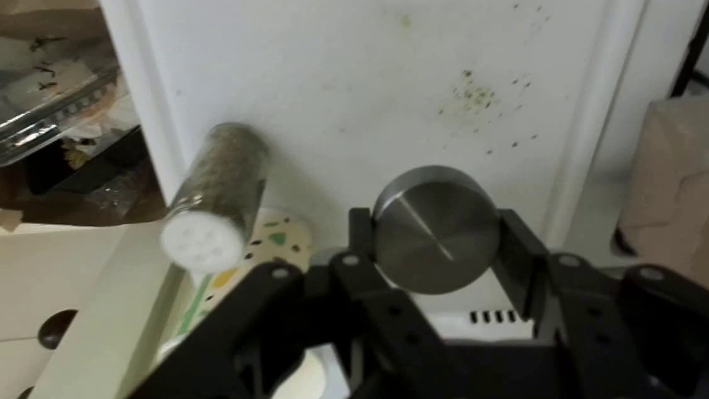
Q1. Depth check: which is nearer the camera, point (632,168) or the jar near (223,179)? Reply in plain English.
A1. Between point (632,168) and the jar near (223,179), the one closer to the camera is the jar near (223,179).

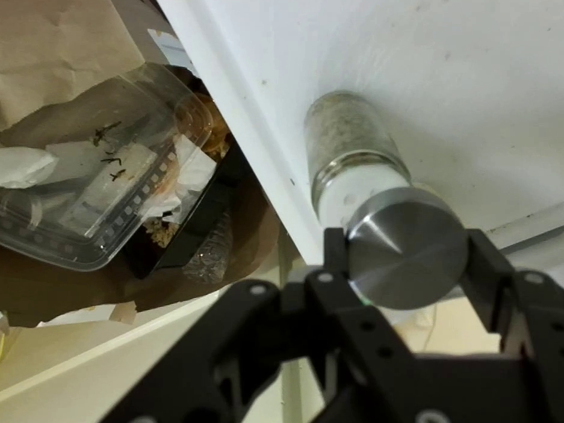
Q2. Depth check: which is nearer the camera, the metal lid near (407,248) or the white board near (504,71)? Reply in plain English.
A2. Between the metal lid near (407,248) and the white board near (504,71), the one closer to the camera is the metal lid.

